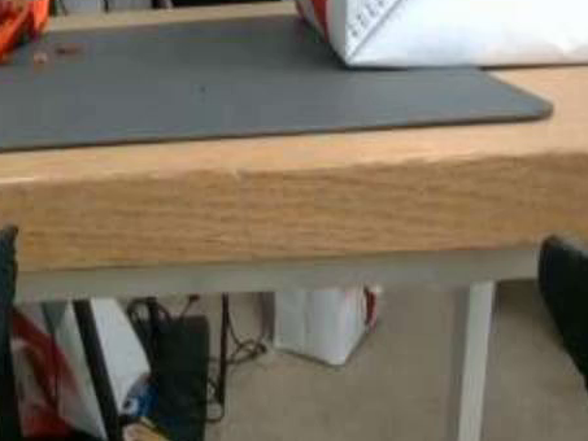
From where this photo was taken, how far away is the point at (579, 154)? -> 0.184 m
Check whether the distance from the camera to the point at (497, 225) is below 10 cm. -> nope
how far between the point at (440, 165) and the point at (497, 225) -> 0.021 m
